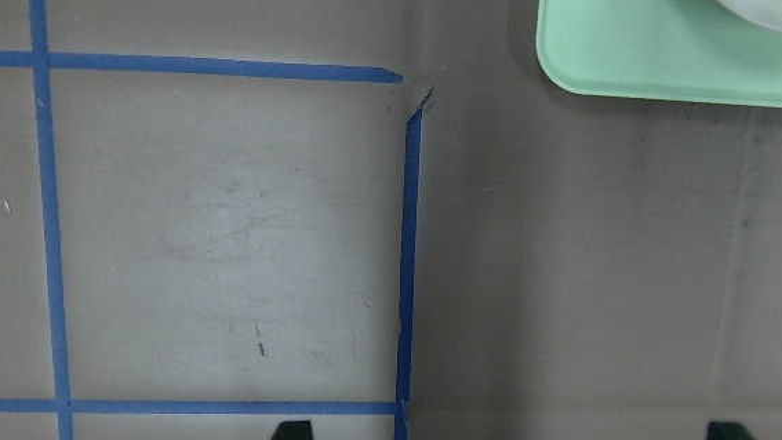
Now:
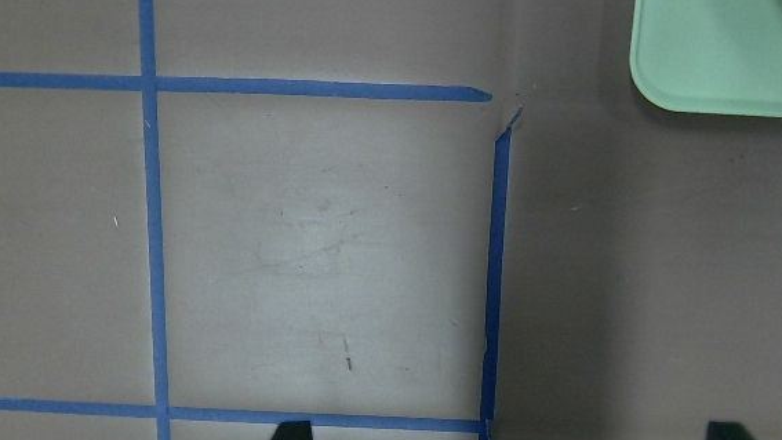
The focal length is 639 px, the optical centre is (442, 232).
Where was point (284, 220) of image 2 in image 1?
[190, 202]
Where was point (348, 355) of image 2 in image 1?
[260, 340]
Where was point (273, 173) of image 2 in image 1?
[178, 154]
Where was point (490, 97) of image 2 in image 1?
[400, 78]
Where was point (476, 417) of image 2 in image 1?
[392, 398]
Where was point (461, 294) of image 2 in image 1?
[374, 276]
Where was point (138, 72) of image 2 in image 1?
[28, 47]
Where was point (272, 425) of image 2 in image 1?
[181, 415]
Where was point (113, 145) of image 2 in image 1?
[3, 125]
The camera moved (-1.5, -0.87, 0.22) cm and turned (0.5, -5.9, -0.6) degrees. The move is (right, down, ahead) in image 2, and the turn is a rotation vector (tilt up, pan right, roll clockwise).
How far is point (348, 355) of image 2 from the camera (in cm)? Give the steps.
Same point in image 1: (260, 340)
Lens distortion: small
Corrected for the turn = (260, 340) rotated by (-0.5, 5.9, 0.6) degrees = (328, 342)
Parallax in x = 328 - 348 = -20 px
Pixels from centre = 328 - 442 = -114 px
Depth = (focal length * move right - pixels from centre * move ahead) / parallax = (639 * (-1.5) - (-114) * 0.22) / (-20) = (-958.5 - (-25.08)) / (-20) = -933.42 / (-20) = 46.7 cm
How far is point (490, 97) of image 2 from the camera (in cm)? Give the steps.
Same point in image 1: (400, 78)
Lens distortion: small
Corrected for the turn = (400, 78) rotated by (-0.5, 5.9, 0.6) degrees = (467, 84)
Parallax in x = 467 - 490 = -23 px
Pixels from centre = 467 - 442 = 25 px
Depth = (focal length * move right - pixels from centre * move ahead) / parallax = (639 * (-1.5) - 25 * 0.22) / (-23) = (-958.5 - 5.5) / (-23) = -964 / (-23) = 41.9 cm
